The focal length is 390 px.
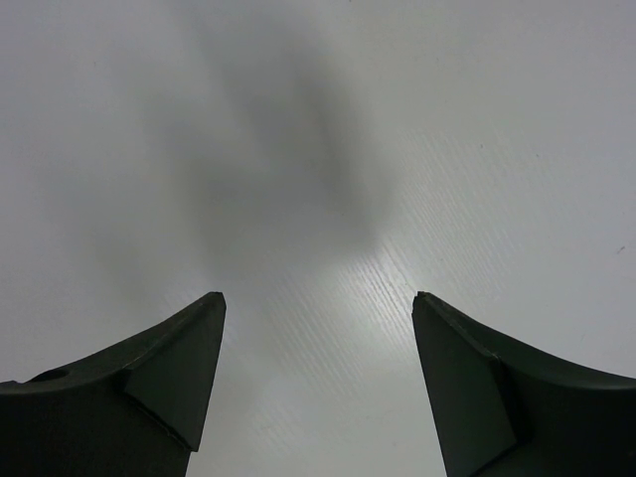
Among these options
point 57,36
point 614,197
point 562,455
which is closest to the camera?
point 562,455

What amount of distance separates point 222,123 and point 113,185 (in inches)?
3.22

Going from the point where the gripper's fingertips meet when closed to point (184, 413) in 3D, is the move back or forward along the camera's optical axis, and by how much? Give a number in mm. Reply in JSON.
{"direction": "back", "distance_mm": 44}

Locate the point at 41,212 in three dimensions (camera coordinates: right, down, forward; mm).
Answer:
(-187, -21, 254)

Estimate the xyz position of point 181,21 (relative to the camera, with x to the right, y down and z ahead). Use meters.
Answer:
(-0.087, -0.135, 0.235)

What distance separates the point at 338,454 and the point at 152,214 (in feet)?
0.722

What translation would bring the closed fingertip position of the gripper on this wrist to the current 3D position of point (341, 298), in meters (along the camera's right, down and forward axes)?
(0.014, 0.016, 0.121)

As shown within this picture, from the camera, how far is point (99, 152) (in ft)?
0.814

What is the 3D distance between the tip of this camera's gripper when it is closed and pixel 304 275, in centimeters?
11.8

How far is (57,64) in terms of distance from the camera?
0.781 ft

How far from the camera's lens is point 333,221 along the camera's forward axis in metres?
0.260

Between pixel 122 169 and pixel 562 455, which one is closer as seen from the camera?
pixel 562 455

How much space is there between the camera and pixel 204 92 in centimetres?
24.3

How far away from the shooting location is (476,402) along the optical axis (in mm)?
90

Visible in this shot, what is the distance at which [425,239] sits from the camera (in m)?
0.264

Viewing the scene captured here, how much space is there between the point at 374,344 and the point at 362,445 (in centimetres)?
8.2

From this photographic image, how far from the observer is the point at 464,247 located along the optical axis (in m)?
0.265

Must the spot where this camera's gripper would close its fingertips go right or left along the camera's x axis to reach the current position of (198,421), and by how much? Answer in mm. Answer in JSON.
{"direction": "left", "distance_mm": 35}

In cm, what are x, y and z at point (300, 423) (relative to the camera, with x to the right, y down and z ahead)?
(-1.8, 13.3, 28.7)

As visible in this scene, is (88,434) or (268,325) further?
(268,325)

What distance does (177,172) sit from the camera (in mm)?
252

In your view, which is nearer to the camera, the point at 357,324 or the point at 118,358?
the point at 118,358

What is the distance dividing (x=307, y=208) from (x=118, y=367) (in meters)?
0.188

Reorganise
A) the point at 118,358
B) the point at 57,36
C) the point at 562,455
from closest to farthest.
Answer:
the point at 562,455 < the point at 118,358 < the point at 57,36

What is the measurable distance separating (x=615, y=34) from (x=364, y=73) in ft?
0.522

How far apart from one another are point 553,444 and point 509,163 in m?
0.228

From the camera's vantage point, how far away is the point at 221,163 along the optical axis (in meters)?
0.251
